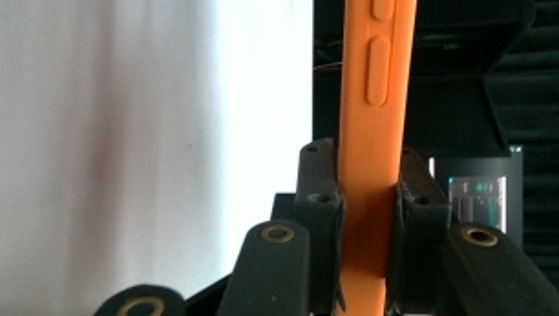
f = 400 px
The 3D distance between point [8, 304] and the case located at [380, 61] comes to 10.2 cm.
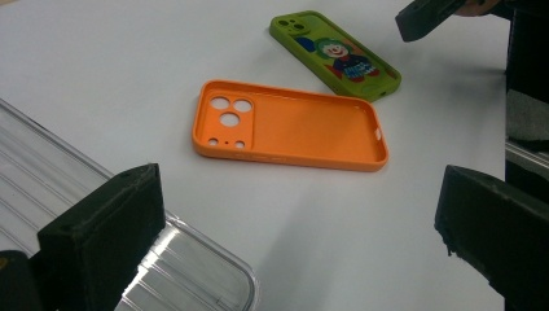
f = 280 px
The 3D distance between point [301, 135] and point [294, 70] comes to 8.9 cm.
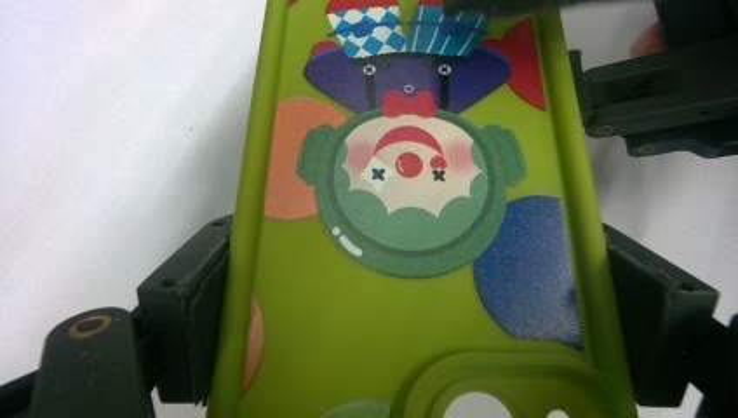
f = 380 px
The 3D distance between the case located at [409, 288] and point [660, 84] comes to 10.2 cm.
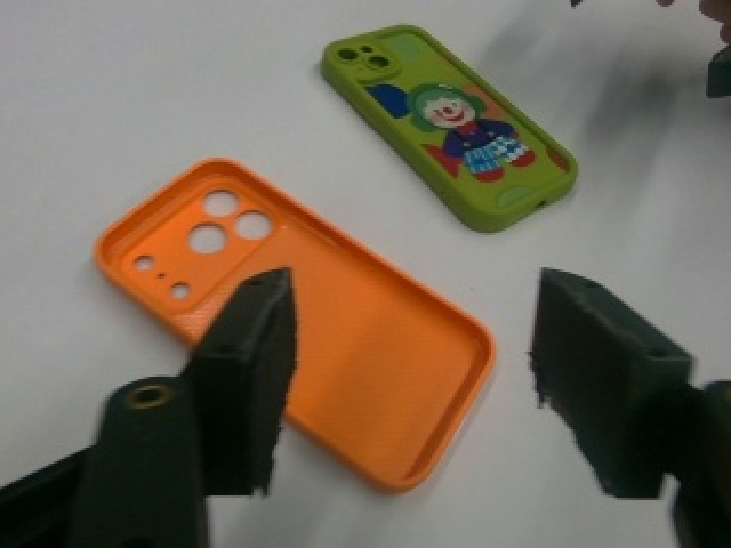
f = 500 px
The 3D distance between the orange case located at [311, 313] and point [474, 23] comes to 26.1 cm.
